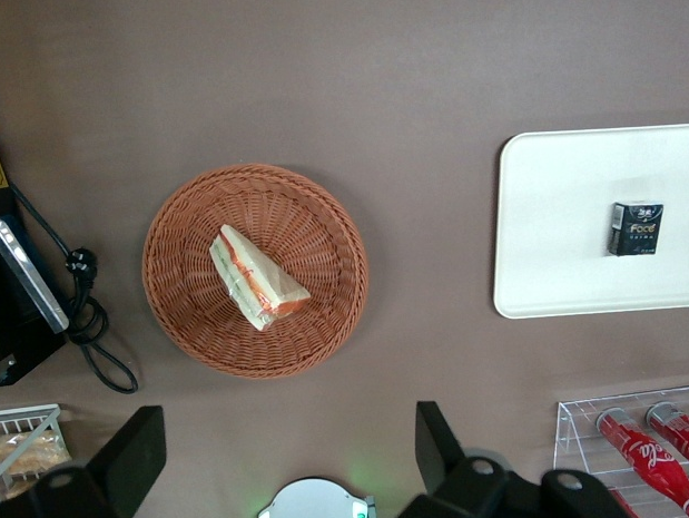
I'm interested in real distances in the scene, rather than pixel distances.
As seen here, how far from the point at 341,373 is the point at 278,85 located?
1.377 ft

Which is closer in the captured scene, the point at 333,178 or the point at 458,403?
the point at 333,178

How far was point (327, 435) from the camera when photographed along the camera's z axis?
69.2cm

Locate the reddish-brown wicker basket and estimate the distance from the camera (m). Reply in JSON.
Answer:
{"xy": [188, 300], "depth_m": 0.606}

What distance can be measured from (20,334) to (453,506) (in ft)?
2.075

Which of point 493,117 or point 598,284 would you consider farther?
point 598,284

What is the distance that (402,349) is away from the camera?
2.146ft

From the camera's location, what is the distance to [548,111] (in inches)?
22.23

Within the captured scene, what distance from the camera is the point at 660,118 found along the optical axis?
0.571 m

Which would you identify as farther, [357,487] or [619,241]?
[357,487]

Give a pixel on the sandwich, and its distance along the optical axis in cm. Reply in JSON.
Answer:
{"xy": [255, 277], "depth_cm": 51.6}

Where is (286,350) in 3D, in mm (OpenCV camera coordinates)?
(-83, 131, 618)

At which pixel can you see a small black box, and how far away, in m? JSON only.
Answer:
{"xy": [633, 230], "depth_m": 0.586}

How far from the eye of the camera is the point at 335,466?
0.709 meters

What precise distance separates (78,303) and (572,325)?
0.725 metres

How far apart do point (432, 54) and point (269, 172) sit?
0.826 ft

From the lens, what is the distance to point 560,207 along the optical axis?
0.598m

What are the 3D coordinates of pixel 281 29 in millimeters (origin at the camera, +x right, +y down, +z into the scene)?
(-78, -280, 530)

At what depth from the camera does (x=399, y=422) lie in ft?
2.262

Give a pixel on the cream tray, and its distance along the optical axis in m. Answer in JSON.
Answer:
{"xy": [555, 250], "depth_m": 0.615}

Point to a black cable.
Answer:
[94, 328]

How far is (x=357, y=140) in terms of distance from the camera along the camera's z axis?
56.8 cm
